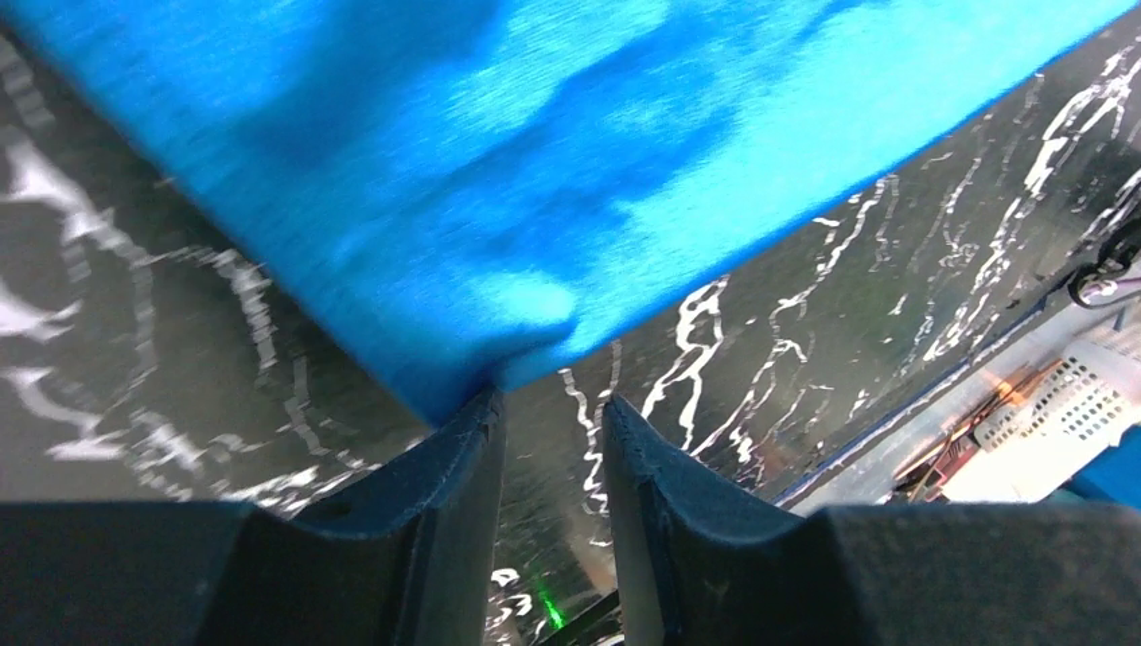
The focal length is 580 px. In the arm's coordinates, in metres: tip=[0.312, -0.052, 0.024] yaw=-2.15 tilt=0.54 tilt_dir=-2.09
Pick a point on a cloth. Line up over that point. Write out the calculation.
Cloth: pixel (489, 168)
Spot straight below the gripper: (536, 378)
Offset right in the picture: about -0.006 m
Offset up in the picture: about 0.064 m
Picture right, in the arm's axes = (cos(yaw), sin(yaw)) = (cos(-2.15), sin(-2.15)) = (-0.547, -0.837)
Picture up, in the arm's axes = (-sin(yaw), cos(yaw)) = (0.837, -0.547)
Move = offset right * picture right + offset up * picture up = -0.006 * (-0.547, -0.837) + 0.064 * (0.837, -0.547) = (0.057, -0.030) m
Goal = tip + move = (0.312, -0.052) + (0.057, -0.030) = (0.369, -0.082) m
Length of the move = sqrt(0.057^2 + (-0.030)^2) = 0.064 m
Lined up to begin with (within 0.02 m)? 0.064 >= 0.02, so no
